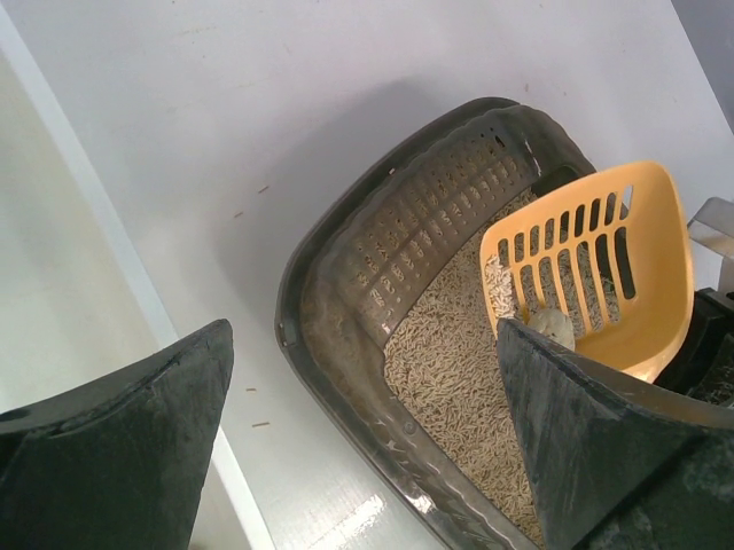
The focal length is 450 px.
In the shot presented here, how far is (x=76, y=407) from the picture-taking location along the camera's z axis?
3.18 inches

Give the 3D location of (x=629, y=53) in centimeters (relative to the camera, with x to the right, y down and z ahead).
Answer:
(28.6, -24.6, 48.8)

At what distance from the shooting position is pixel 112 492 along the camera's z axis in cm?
8.2

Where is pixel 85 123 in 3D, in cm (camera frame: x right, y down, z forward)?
(-17.4, -9.3, 27.0)

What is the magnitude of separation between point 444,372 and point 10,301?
268 millimetres

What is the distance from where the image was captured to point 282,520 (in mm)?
283

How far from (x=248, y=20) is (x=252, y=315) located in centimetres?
21.3

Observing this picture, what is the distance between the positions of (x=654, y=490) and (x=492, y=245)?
0.523ft

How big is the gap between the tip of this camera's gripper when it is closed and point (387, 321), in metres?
0.102

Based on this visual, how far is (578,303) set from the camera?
0.787 feet

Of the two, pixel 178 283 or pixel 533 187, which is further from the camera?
pixel 533 187

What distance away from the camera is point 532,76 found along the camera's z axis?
42.5cm

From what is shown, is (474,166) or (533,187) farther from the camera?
(533,187)

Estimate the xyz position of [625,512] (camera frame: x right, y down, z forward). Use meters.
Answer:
(0.043, 0.040, 0.074)

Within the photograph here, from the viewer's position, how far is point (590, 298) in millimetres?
241

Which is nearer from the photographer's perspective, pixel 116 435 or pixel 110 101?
pixel 116 435

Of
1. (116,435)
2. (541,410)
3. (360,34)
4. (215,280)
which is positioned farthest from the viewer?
(360,34)

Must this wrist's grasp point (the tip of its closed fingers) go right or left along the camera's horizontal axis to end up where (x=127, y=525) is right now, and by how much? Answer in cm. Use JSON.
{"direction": "left", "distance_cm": 4.6}

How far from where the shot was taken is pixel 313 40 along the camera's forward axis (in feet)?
1.110

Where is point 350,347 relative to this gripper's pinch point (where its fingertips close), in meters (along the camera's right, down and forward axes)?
(-0.008, 0.019, 0.087)

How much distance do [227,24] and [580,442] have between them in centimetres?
34.0

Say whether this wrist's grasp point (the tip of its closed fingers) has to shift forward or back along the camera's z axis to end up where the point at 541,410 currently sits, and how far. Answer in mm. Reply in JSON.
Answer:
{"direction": "back", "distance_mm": 39}

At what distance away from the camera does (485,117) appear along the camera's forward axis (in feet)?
1.003

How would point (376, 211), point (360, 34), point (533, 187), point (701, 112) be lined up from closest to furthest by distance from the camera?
point (376, 211) → point (533, 187) → point (360, 34) → point (701, 112)

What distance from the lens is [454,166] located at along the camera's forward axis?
0.289m

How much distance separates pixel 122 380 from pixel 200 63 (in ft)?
0.896

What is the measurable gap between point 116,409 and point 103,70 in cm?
27.6
